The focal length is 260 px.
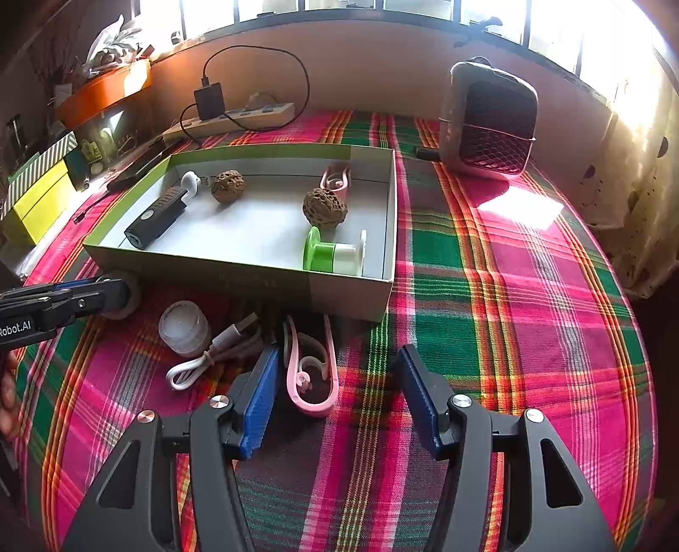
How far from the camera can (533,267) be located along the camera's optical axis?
16.5cm

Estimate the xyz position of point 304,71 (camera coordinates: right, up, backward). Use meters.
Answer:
(-0.063, 0.400, -0.367)

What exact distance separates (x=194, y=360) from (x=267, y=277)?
56 millimetres

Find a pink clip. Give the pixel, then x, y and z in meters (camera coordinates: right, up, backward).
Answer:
[312,378], at (-0.012, -0.045, -0.119)

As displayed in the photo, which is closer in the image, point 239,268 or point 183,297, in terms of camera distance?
point 239,268

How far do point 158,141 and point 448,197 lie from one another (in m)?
0.557

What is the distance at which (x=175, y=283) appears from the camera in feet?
0.477

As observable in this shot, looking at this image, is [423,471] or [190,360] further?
[190,360]

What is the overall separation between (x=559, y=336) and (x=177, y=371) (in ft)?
0.747

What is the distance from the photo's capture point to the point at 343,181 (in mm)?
193

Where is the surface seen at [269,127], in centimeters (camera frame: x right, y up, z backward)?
(-10.8, 24.9, -35.0)

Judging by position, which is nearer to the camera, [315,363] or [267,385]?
[267,385]

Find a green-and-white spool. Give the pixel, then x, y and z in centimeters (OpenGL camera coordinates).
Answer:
(335, 255), at (-0.1, 1.5, -13.4)

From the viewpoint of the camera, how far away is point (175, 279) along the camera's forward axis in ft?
0.463

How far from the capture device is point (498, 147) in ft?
0.687

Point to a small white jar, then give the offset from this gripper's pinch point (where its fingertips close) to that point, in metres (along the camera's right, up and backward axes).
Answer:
[185,327], offset (-0.079, 0.015, 0.014)

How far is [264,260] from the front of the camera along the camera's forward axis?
0.166 metres

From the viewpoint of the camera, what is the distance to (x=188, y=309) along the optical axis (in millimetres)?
122

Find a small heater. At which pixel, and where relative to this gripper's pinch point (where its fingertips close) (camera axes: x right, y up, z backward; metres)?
(488, 123), offset (0.150, 0.197, -0.063)

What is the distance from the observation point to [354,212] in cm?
19.6

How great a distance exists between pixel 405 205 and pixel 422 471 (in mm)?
190

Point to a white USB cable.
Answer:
(212, 361)
